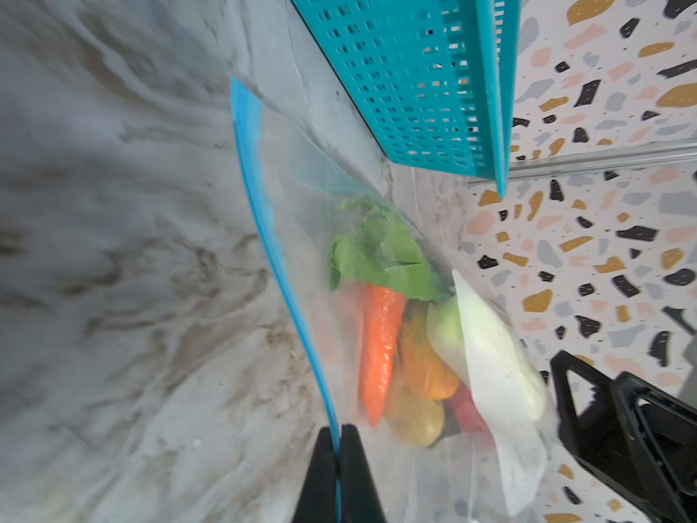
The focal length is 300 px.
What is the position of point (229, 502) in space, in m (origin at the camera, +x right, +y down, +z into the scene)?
(-0.064, 0.120, 0.149)

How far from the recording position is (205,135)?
0.133 meters

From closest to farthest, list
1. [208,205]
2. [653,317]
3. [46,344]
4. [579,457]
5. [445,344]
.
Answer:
[46,344]
[208,205]
[445,344]
[579,457]
[653,317]

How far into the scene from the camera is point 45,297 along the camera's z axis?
0.285 ft

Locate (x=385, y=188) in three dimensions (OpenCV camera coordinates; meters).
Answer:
(0.037, -0.068, 0.310)

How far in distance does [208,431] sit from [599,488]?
0.733m

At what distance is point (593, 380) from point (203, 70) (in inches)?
13.18

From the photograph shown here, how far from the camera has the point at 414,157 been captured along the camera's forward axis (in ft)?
0.901

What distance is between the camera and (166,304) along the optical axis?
0.119 meters

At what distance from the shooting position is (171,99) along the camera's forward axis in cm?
12.0

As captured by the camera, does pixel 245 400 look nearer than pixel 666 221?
Yes

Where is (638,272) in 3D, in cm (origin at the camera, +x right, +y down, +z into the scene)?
(55.8, 2.2, 60.2)

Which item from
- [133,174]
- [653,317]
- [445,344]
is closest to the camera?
[133,174]

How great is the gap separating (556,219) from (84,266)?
80.4 cm

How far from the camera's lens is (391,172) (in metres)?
0.320

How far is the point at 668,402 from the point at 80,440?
1.036 ft

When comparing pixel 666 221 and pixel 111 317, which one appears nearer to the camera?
pixel 111 317

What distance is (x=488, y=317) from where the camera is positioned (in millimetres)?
205

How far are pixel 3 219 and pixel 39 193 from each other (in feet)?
0.036

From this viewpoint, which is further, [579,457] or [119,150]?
[579,457]

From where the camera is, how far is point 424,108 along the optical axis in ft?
0.690

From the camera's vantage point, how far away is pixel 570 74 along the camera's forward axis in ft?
1.605
